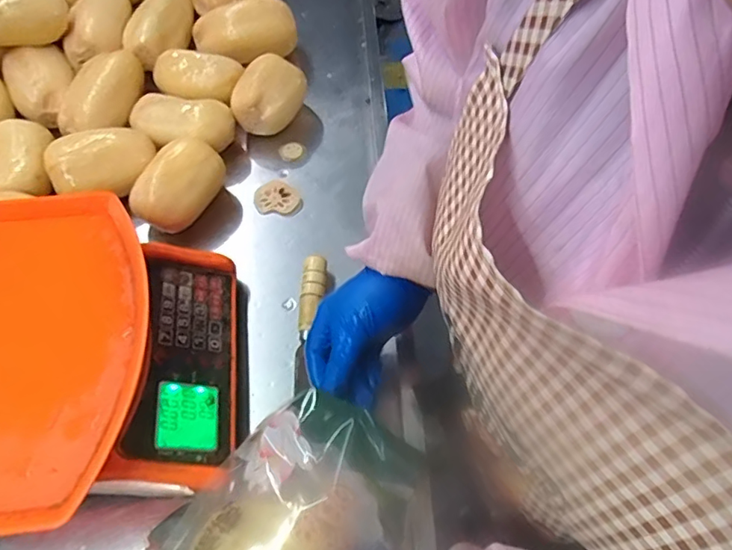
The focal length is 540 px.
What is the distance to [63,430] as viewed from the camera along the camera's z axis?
409 mm

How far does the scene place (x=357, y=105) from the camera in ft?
2.399

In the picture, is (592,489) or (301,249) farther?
(301,249)

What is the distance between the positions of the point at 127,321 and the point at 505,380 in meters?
0.340

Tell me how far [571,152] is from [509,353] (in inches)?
3.62

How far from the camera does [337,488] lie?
16.26 inches

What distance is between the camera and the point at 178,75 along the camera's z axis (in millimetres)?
678

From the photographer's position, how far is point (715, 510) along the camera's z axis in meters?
0.180

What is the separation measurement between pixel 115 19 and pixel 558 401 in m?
0.758

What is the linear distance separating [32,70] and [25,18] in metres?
0.064

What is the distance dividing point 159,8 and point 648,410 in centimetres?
77.7

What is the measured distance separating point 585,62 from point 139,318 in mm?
389

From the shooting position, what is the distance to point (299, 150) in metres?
0.689

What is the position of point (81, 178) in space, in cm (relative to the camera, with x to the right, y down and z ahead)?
(-31.5, -10.6, 59.9)

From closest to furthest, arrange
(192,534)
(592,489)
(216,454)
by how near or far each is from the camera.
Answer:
(592,489)
(192,534)
(216,454)

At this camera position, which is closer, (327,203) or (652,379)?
(652,379)

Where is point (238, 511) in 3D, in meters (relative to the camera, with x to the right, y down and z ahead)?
(-0.100, 0.186, 0.427)

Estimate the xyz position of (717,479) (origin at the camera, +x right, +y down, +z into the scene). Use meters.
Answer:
(0.114, 0.066, 0.176)

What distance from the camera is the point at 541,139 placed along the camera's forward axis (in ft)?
0.711

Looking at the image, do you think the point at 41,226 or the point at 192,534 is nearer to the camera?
the point at 192,534

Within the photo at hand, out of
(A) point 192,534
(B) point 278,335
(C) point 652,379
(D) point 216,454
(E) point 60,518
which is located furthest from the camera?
(B) point 278,335

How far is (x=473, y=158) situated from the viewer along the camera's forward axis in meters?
0.265

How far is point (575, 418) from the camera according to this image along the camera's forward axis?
222 millimetres
